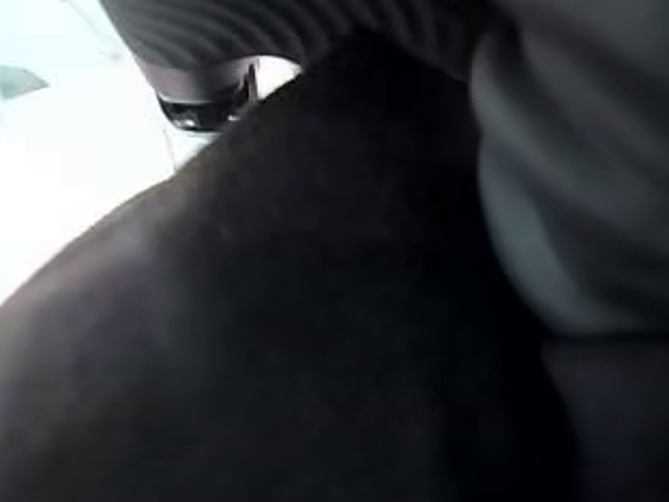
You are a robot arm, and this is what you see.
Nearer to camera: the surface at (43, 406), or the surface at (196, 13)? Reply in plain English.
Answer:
The surface at (43, 406) is nearer.
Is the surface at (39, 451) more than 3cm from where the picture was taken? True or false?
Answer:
True.
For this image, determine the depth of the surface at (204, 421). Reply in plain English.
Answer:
Maybe 6.9cm.
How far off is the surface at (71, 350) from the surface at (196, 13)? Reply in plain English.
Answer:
I get 4.3cm.
